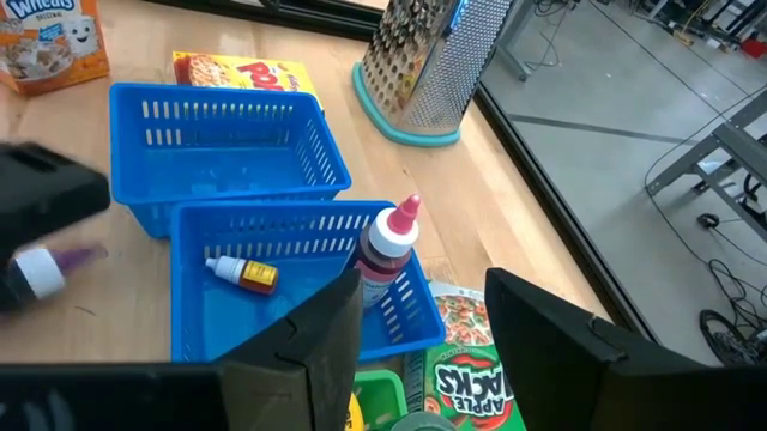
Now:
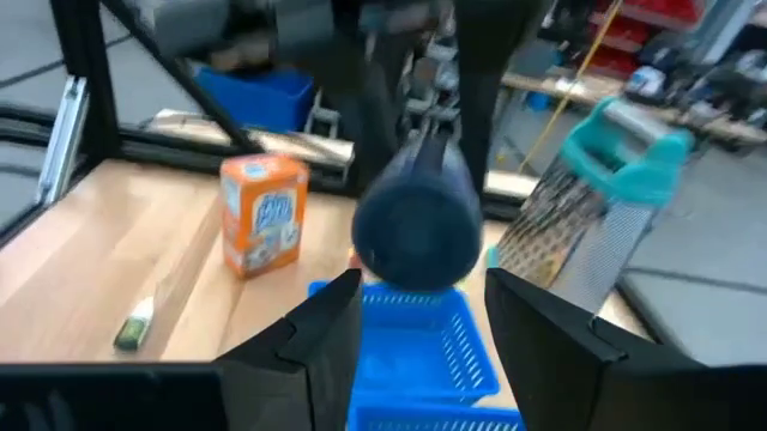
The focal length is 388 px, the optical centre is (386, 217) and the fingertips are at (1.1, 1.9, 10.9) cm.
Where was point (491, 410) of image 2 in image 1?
[344, 202]
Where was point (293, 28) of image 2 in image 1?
out of view
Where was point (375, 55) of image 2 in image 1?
out of view
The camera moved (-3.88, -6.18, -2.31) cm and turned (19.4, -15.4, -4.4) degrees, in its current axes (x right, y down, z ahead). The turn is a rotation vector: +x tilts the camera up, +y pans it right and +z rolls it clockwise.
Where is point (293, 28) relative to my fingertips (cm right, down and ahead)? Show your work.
Same point in image 1: out of view, so can't triangulate
Estimated depth: about 13.7 cm
Right of the camera = (x - centre x) * depth / focal length = (293 - 386) * 13.7 / 388 = -3.3 cm
Down from the camera = (y - centre y) * depth / focal length = (28 - 217) * 13.7 / 388 = -6.7 cm
Offset = (right, down, depth) - fingertips = (-3.3, -6.7, 13.7) - (1.1, 1.9, 10.9) = (-4.4, -8.6, 2.8) cm
Between the fingers? no
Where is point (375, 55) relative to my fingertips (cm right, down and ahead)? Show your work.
Same point in image 1: out of view, so can't triangulate
Estimated depth: about 14.9 cm
Right of the camera = (x - centre x) * depth / focal length = (375 - 386) * 14.9 / 388 = -0.4 cm
Down from the camera = (y - centre y) * depth / focal length = (55 - 217) * 14.9 / 388 = -6.2 cm
Offset = (right, down, depth) - fingertips = (-0.4, -6.2, 14.9) - (1.1, 1.9, 10.9) = (-1.5, -8.1, 4.0) cm
Between the fingers? no
